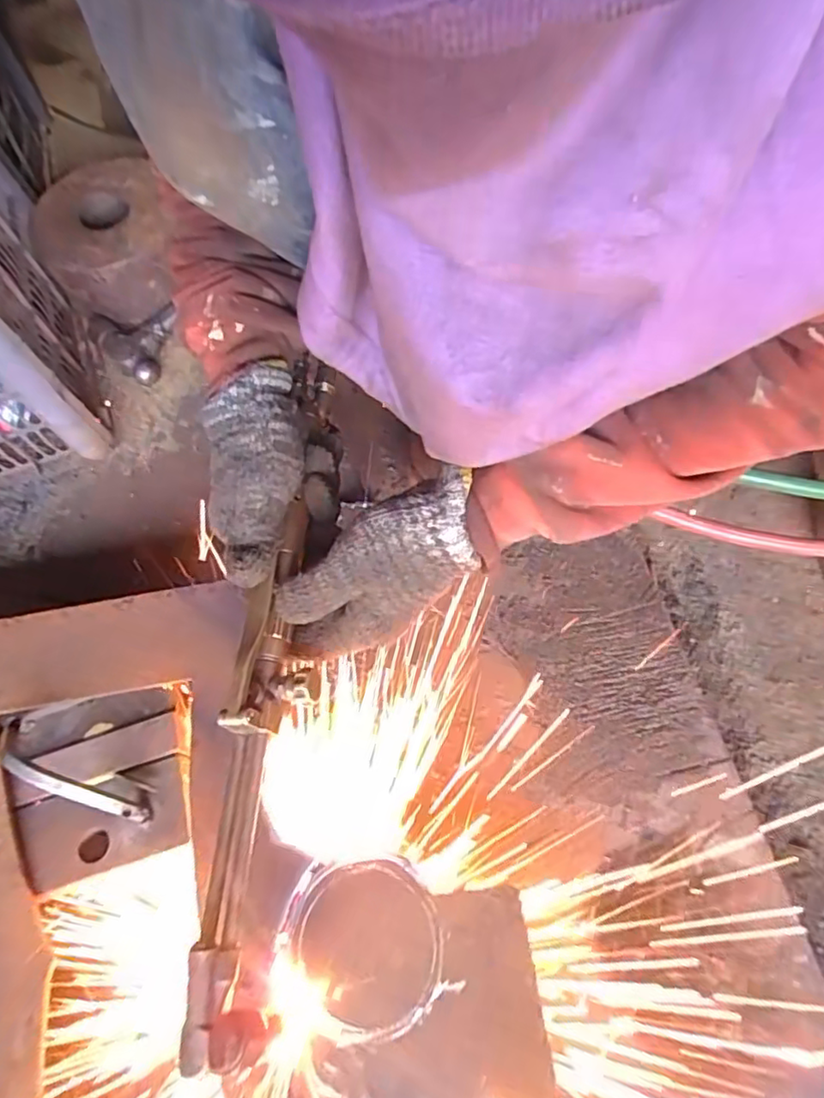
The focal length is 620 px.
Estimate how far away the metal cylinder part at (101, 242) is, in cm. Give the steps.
Edge pixels: (127, 157), (127, 328)
True span ≈ 18.8 cm
Apparent span = 328 - 157 = 171 px
Distance = focal length · true span / apparent span = 620 · 18.8 / 171 = 68.2 cm
